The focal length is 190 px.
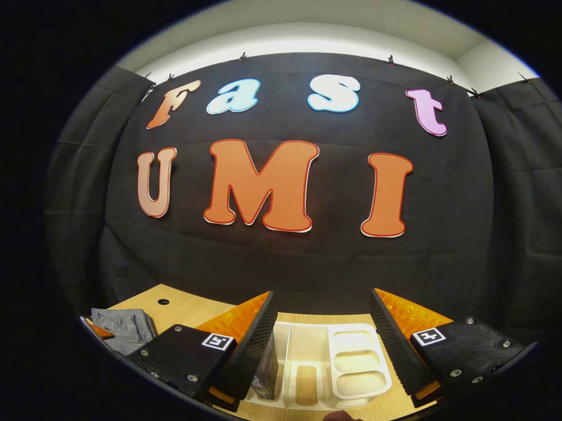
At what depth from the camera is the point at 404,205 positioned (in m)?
0.503

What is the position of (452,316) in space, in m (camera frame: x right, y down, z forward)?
(0.789, 0.595, 0.463)

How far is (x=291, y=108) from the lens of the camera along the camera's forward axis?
1.782 feet

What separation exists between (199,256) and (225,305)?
247mm

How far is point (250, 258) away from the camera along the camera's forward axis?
599mm

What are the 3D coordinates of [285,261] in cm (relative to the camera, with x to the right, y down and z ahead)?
(1.0, 18.5, 58.1)

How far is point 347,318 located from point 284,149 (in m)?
0.686

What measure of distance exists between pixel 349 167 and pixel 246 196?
325mm

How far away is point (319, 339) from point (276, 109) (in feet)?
2.451

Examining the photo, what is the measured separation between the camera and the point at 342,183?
1.729ft

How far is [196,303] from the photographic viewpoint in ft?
2.057

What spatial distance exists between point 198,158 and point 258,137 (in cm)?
22.6

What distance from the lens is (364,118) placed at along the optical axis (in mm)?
509

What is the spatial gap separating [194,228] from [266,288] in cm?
34.8

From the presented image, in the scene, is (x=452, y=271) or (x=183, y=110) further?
(x=183, y=110)

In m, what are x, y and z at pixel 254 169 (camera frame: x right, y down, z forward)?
(-0.084, -0.140, 0.554)

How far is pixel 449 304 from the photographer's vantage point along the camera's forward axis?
0.470m

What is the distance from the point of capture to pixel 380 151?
0.505 meters

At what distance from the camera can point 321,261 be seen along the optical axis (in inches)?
22.09
